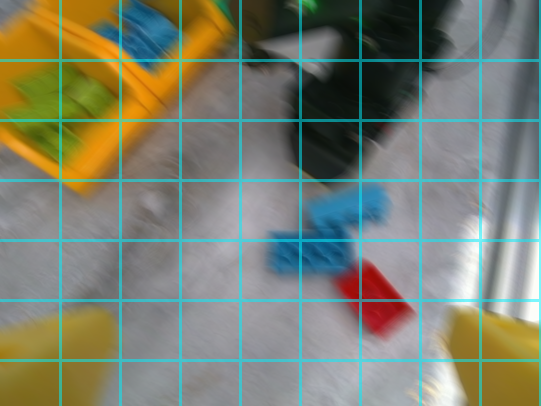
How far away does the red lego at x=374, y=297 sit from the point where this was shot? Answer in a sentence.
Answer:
It's 247 millimetres away.
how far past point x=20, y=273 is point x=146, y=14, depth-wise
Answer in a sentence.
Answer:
The gap is 102 millimetres.
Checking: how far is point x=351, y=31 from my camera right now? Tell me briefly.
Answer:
Around 185 millimetres.
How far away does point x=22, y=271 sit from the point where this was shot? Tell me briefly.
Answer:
317 millimetres, roughly.
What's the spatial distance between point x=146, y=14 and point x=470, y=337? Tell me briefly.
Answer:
approx 482 millimetres
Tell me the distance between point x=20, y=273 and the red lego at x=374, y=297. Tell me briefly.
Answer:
Estimated: 327 millimetres.
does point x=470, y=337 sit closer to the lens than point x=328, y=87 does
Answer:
yes
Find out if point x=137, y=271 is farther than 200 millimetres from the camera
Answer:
yes
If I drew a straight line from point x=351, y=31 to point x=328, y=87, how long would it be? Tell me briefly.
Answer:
Roughly 41 millimetres in a straight line.
